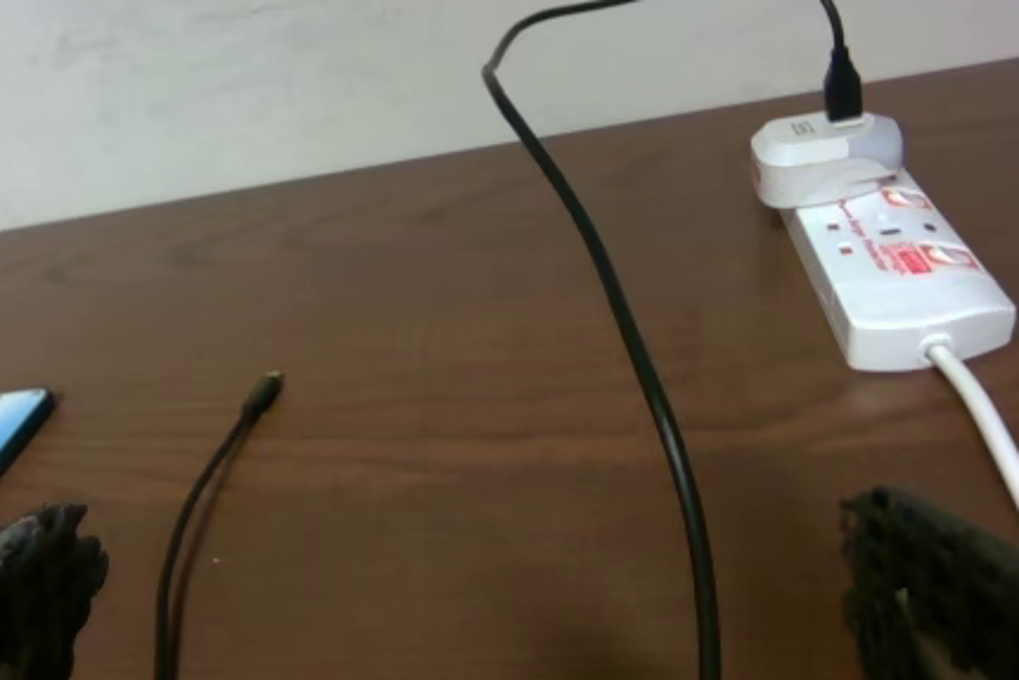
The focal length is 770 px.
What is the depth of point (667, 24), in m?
0.553
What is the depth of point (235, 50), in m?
0.595
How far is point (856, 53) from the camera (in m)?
0.550
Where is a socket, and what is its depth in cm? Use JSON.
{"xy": [908, 290], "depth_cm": 32.1}
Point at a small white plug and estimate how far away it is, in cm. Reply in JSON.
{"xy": [823, 162], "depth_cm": 37.9}
